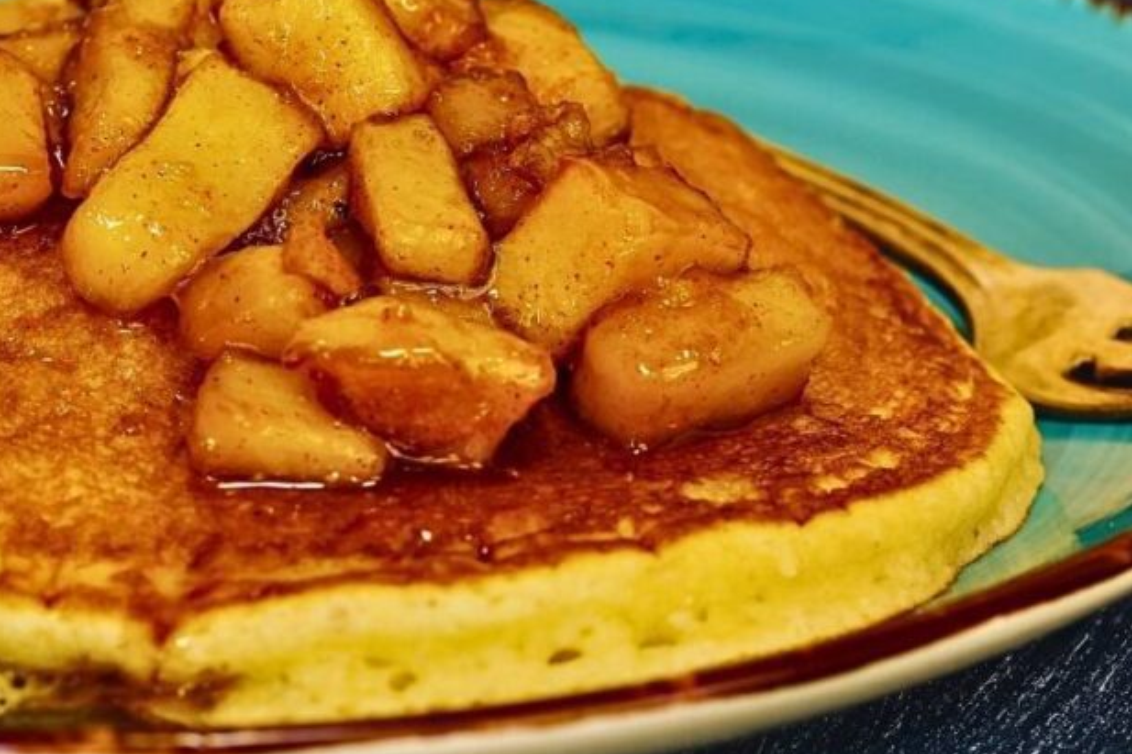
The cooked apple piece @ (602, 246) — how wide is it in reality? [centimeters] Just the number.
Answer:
1.3
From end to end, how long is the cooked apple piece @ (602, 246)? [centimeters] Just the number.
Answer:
2.1
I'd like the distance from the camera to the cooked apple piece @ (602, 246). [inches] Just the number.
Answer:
10.9
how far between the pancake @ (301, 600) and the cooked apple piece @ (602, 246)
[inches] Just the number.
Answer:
1.8
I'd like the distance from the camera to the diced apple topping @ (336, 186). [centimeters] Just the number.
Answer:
28.6
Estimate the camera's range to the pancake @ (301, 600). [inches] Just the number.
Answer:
9.8
